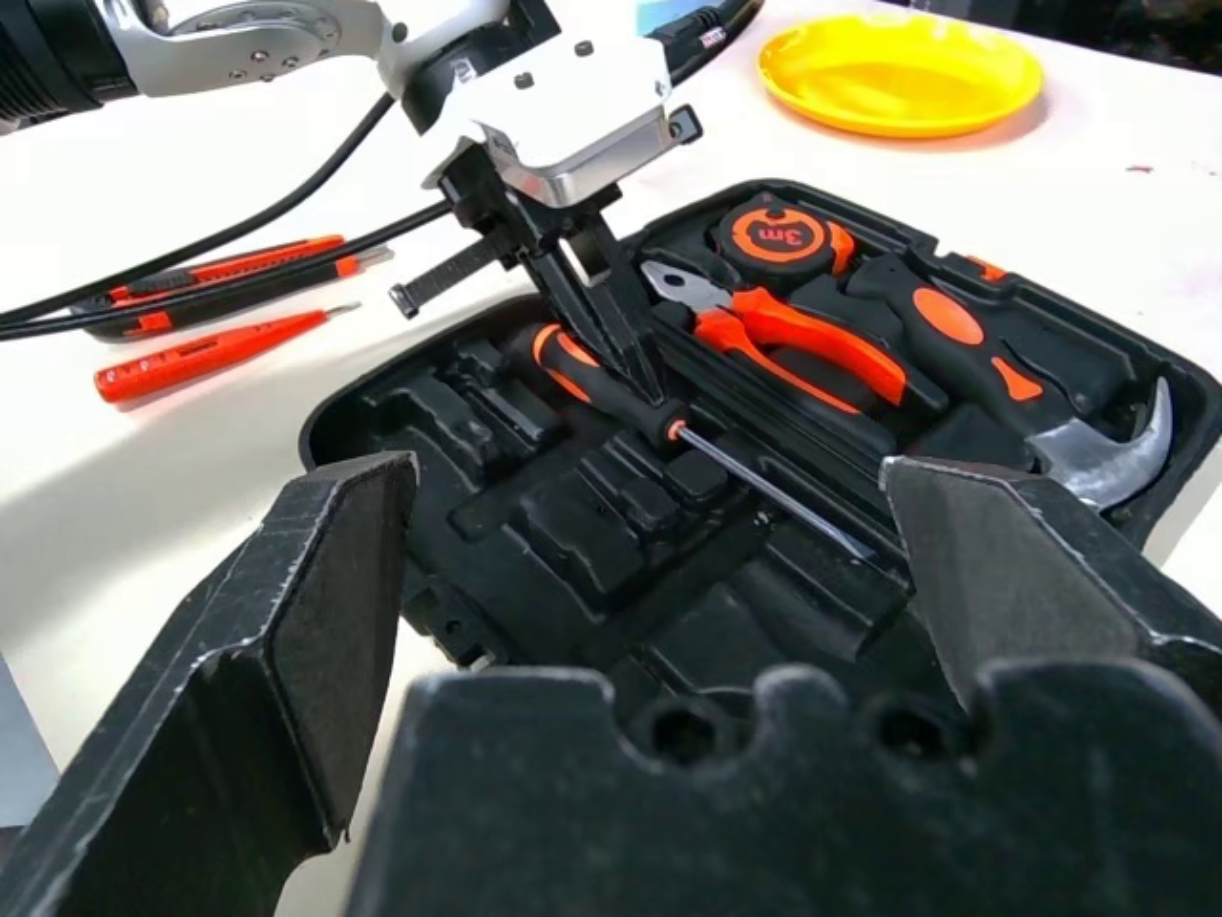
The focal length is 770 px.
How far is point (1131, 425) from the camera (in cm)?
27.9
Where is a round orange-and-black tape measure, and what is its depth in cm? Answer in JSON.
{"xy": [779, 235], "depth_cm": 36.3}
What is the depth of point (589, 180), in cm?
20.3
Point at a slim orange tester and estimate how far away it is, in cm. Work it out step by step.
Pixel: (199, 358)
Endpoints: (100, 391), (357, 305)
Apparent size = √((357 - 100)² + (391 - 305)²) = 271 px
Real size ≈ 12.0 cm
Distance = focal length · real size / apparent size = 770 · 12.0 / 271 = 34.1 cm
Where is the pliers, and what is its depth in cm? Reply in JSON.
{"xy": [825, 341], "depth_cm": 31.2}
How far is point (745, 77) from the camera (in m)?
0.555
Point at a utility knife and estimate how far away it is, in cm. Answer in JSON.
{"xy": [231, 264], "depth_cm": 39.1}
